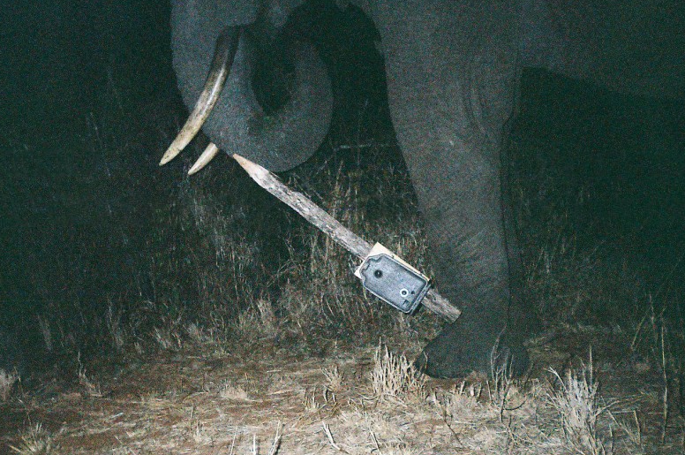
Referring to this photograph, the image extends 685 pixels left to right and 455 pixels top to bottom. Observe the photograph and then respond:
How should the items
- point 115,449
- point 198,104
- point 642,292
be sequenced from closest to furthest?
point 115,449, point 198,104, point 642,292

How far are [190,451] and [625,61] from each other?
2942 mm

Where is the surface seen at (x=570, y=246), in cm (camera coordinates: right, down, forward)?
(186, 15, 600)

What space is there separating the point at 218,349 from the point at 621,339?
254cm

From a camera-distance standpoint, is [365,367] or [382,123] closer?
[365,367]

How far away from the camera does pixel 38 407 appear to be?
158 inches

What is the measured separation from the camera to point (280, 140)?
4.37 meters

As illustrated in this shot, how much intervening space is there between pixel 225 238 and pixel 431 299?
2142 millimetres

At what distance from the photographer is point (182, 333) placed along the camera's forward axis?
5124mm

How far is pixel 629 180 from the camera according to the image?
21.7ft

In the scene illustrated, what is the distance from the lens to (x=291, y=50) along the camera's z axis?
448 centimetres

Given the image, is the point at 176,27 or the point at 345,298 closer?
the point at 176,27

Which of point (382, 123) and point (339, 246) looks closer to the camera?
point (339, 246)

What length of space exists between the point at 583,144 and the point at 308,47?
3653mm

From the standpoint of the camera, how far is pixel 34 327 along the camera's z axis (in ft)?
17.1

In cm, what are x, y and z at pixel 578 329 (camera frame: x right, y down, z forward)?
(153, 66, 477)

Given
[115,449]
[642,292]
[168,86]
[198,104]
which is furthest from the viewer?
[168,86]

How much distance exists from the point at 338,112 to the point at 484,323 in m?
4.04

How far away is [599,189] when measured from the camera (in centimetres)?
682

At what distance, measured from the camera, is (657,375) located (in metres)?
3.94

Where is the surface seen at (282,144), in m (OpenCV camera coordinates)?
(-0.36, -0.50, 4.39)

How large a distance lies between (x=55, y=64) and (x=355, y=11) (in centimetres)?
349

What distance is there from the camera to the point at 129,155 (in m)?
5.72
